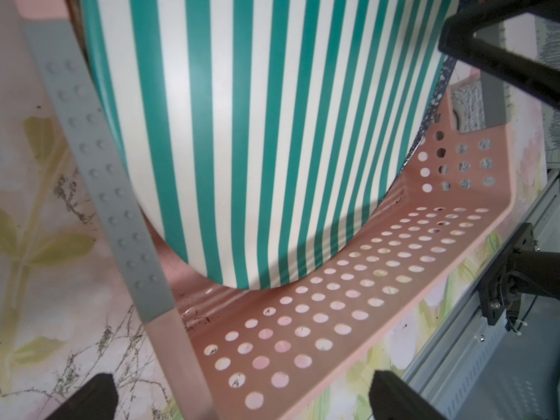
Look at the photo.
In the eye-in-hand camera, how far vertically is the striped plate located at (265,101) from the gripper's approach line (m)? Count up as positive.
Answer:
0.08
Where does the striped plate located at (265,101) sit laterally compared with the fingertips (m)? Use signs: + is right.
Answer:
0.01
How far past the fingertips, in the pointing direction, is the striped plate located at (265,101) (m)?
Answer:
0.08
